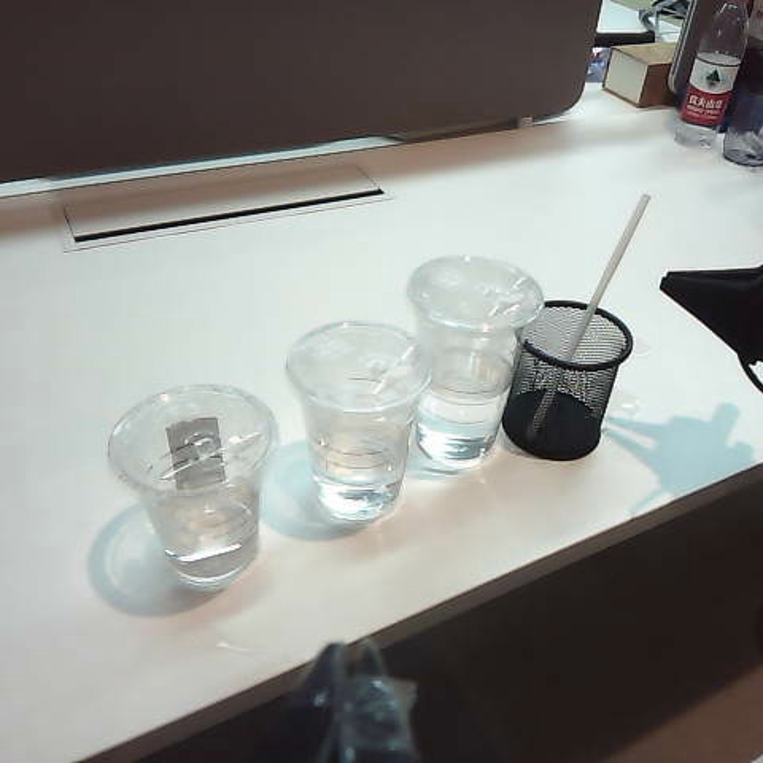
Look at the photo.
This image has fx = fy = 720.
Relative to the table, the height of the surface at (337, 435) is 8.9 cm.
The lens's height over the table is 41.5 cm.
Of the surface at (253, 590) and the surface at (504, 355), the surface at (504, 355) is higher.
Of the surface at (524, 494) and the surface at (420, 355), the surface at (524, 494) is lower.
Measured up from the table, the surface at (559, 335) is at 8.0 cm.
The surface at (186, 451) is 9.7 cm above the table.
